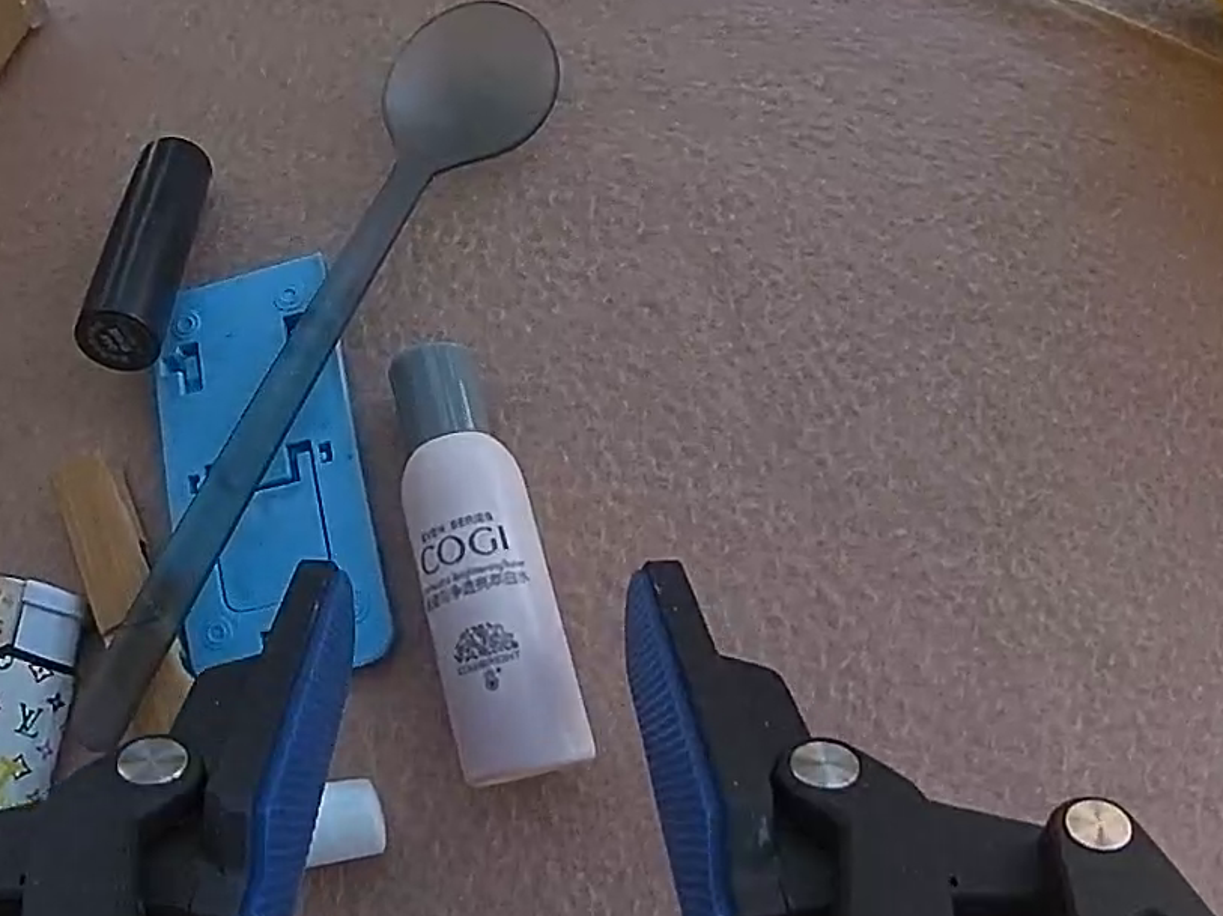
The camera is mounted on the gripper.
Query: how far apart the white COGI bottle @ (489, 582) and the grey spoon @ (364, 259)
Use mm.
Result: 66 millimeters
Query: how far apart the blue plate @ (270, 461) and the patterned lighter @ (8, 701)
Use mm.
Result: 66 millimeters
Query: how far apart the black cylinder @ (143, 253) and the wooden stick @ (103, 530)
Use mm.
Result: 51 millimeters
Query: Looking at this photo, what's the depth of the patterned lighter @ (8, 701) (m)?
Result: 0.140 meters
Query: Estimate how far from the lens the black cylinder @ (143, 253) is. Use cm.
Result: 16.2 centimeters
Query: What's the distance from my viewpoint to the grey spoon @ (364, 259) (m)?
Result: 0.169 meters
